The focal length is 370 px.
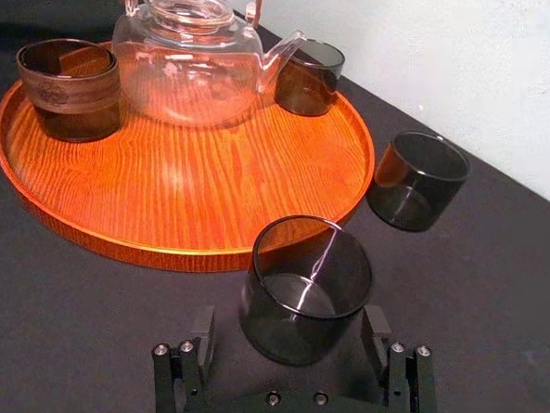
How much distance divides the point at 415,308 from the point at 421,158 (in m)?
0.139

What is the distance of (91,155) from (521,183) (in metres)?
0.441

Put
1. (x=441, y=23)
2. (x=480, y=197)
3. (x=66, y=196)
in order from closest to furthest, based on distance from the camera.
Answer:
(x=66, y=196)
(x=480, y=197)
(x=441, y=23)

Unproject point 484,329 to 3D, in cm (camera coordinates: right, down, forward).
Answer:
(14.4, 8.4, 24.9)

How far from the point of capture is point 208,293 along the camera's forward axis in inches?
9.06

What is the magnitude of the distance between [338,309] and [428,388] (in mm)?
93

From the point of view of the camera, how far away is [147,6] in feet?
0.998

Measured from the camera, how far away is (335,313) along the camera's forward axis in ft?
0.761

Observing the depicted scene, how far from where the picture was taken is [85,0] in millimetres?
537

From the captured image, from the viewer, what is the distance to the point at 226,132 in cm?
35.2

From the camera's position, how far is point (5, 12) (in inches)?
18.12

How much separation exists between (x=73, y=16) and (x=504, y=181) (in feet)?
1.901

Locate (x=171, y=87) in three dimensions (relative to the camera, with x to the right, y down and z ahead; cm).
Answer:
(-9.0, -10.2, 31.4)

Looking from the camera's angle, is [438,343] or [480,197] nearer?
[438,343]

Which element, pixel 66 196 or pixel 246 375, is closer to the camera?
pixel 246 375

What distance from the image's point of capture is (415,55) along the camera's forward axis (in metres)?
0.438

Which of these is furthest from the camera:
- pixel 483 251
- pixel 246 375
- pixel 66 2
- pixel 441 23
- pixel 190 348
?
pixel 66 2

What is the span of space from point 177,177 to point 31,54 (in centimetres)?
15.1

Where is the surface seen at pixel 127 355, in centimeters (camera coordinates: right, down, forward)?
(-7.9, 8.0, 19.5)

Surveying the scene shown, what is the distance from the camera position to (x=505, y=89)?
383mm

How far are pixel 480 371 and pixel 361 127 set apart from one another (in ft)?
0.807

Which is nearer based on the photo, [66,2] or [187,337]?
[187,337]

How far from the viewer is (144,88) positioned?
31.7cm
